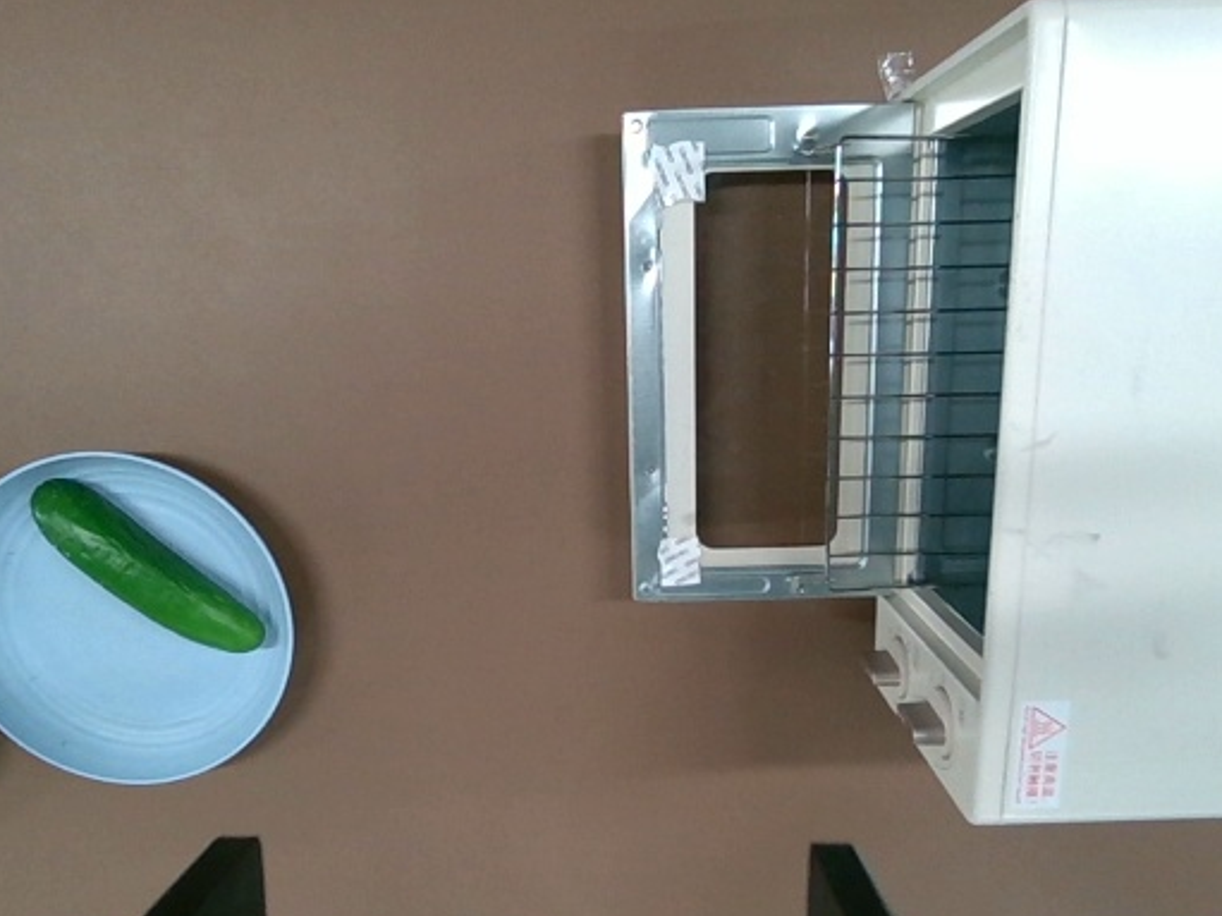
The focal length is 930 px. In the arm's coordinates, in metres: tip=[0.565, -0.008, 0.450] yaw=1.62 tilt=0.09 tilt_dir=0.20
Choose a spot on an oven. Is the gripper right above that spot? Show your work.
Oven: pixel (1187, 407)
Spot straight below the gripper: (588, 456)
Error right in the image ≈ 0.256 m
Error up in the image ≈ 0.045 m
Image right, in the arm's axes = (cos(yaw), sin(yaw)) = (cos(1.62), sin(1.62)) = (-0.049, 0.999)
Image up, in the arm's axes = (-sin(yaw), cos(yaw)) = (-0.999, -0.049)
Move = error right * image right + error up * image up = 0.256 * (-0.049, 0.999) + 0.045 * (-0.999, -0.049) = (-0.057, 0.254) m
New position = tip + move = (0.565, -0.008) + (-0.057, 0.254) = (0.508, 0.246) m
Distance to move = sqrt((-0.057)^2 + 0.254^2) = 0.260 m
Lined up (within 0.02 m)? 0.260 >= 0.02, so no
